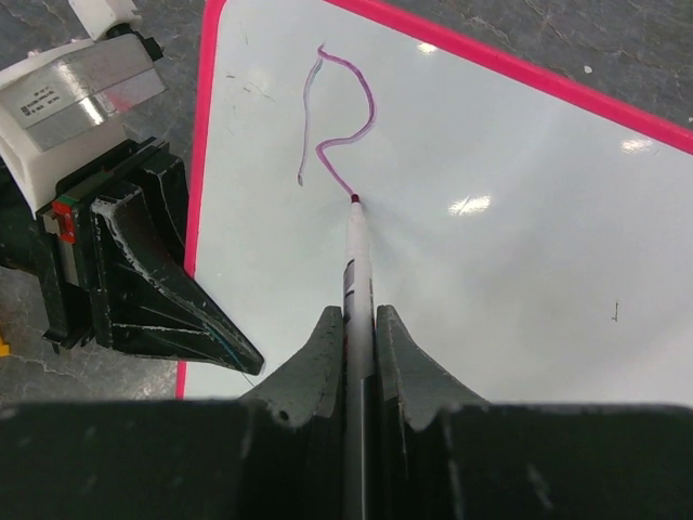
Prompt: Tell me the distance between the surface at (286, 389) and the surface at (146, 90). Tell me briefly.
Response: 0.149 m or so.

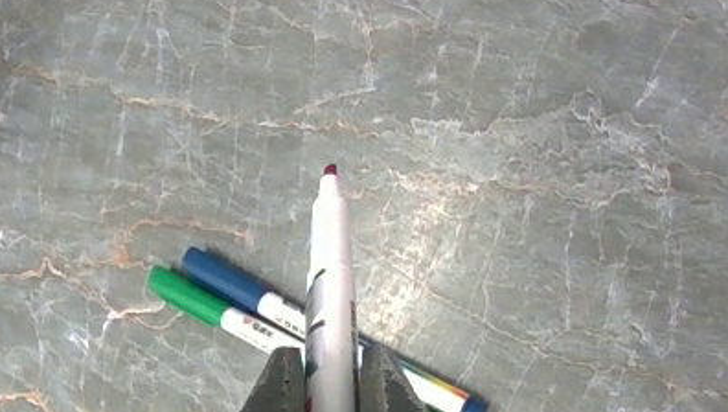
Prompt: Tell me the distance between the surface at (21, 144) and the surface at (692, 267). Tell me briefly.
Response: 0.311 m or so.

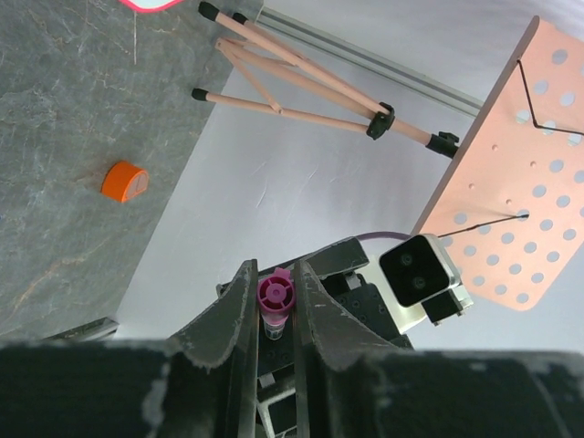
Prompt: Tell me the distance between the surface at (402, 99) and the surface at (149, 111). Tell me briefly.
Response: 0.556 m or so.

